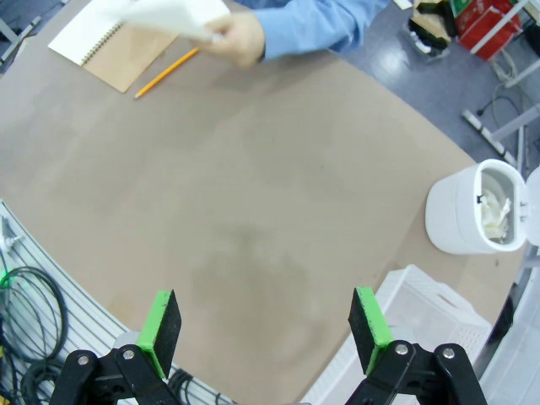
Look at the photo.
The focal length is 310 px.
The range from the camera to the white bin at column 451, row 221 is 0.398 m.
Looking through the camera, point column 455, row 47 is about 1.603 m away.
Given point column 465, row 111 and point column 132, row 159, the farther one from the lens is point column 465, row 111.
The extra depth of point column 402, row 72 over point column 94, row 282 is 1.097 m.
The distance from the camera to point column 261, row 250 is 0.457 m.
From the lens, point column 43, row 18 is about 1.500 m away.
